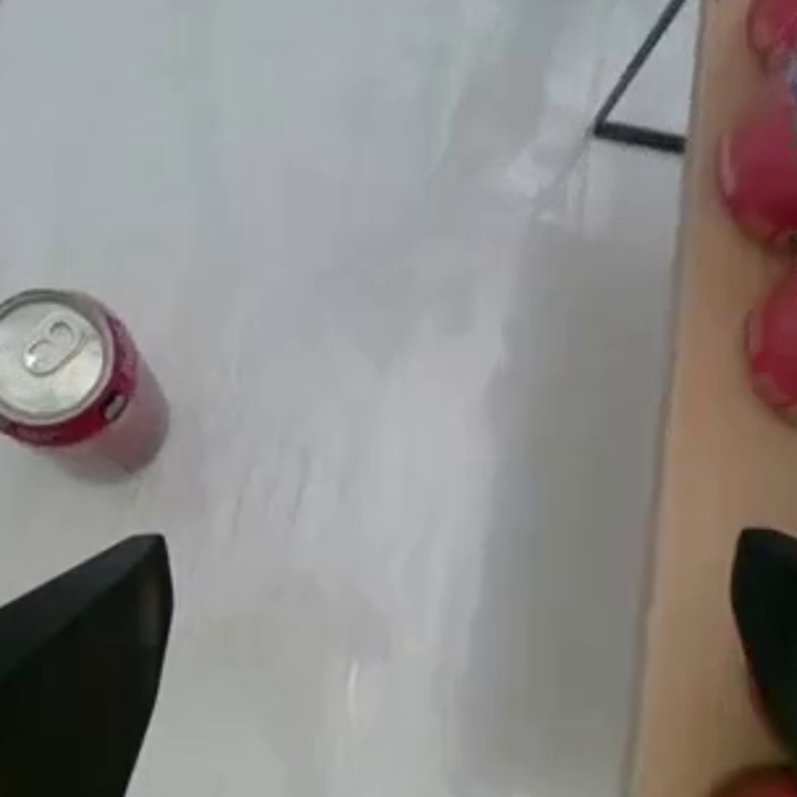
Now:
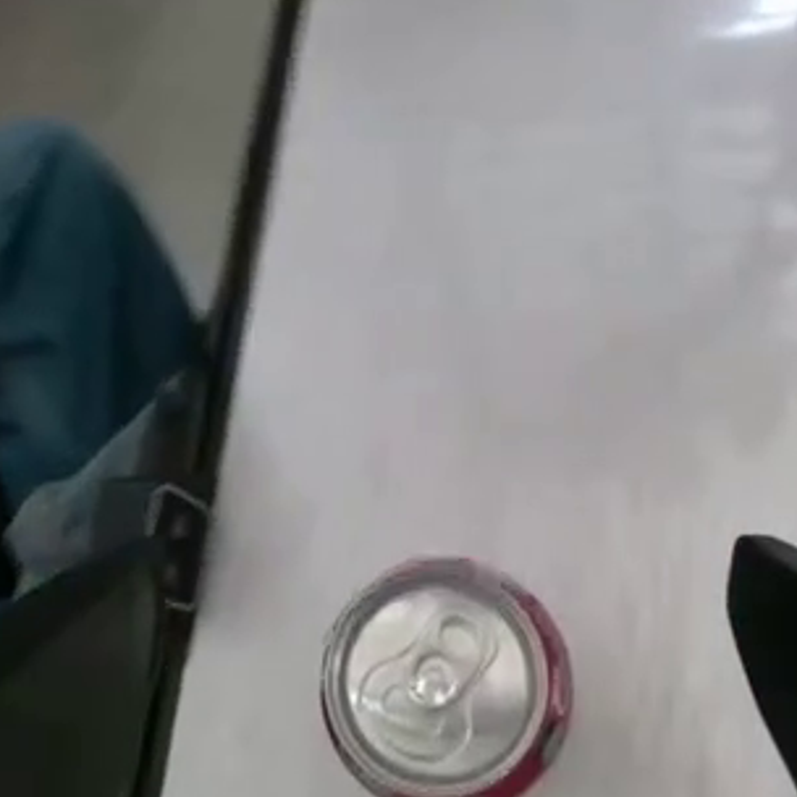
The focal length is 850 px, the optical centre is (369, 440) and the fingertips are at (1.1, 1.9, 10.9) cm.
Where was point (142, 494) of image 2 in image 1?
out of view
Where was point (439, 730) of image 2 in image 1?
[39, 386]
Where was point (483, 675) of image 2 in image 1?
[73, 359]
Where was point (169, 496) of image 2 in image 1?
out of view
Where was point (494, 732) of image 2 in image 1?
[73, 392]
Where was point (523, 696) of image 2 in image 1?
[95, 373]
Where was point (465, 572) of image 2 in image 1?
[75, 299]
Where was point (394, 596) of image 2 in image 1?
[28, 303]
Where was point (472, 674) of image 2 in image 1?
[66, 357]
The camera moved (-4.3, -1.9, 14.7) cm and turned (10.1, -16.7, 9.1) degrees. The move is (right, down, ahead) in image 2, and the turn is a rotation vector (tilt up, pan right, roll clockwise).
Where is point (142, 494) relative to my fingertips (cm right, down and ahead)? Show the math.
In image 1: out of view, so can't triangulate
Estimated depth ≈ 32.9 cm
Right of the camera = (x - centre x) * depth / focal length = (142 - 369) * 32.9 / 850 = -8.8 cm
Down from the camera = (y - centre y) * depth / focal length = (494 - 440) * 32.9 / 850 = 2.1 cm
From the fingertips = (right, down, depth) - fingertips = (-8.8, 2.1, 32.9) - (1.1, 1.9, 10.9) = (-9.9, 0.2, 22.0) cm
Between the fingers? no
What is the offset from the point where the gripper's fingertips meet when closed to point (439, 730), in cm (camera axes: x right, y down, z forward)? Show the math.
In image 1: (39, 386)
Lens distortion: small
Corrected for the turn = (39, 386) rotated by (-10.1, 16.7, -9.1) degrees = (307, 566)
Parallax in y = 566 - 730 = -164 px
Pixels from centre = 566 - 440 = 126 px
Depth = (focal length * move down - pixels from centre * move ahead) / parallax = (850 * (-1.9) - 126 * 14.7) / (-164) = (-1615 - 1852.2) / (-164) = -3467.2 / (-164) = 21.1 cm
Right of the camera = (x - centre x) * depth / focal length = (439 - 369) * 21.1 / 850 = 1.7 cm
Down from the camera = (y - centre y) * depth / focal length = (730 - 440) * 21.1 / 850 = 7.2 cm
From the fingertips = (right, down, depth) - fingertips = (1.7, 7.2, 21.1) - (1.1, 1.9, 10.9) = (0.6, 5.3, 10.2) cm
Between the fingers? no
